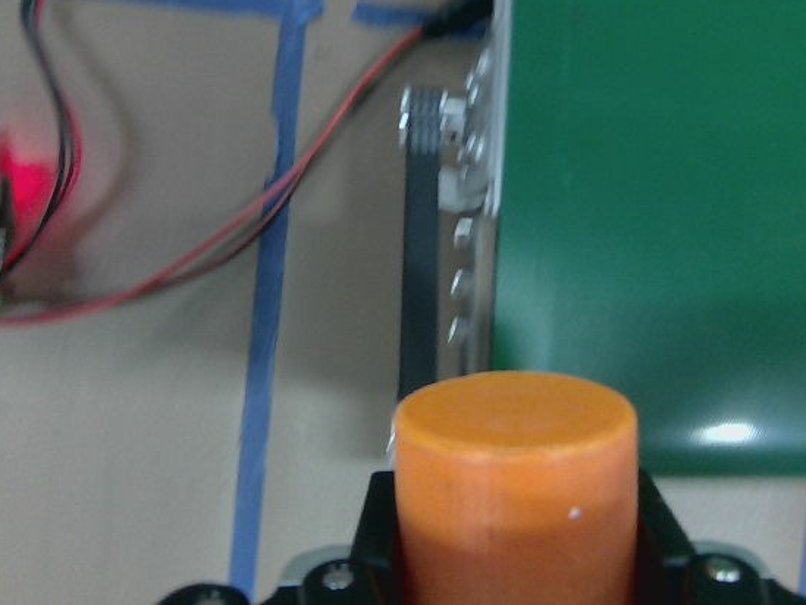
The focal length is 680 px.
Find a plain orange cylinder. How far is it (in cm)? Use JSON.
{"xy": [517, 461], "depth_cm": 12.1}
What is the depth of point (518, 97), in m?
0.20
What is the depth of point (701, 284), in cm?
20.8
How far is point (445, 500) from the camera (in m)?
0.12
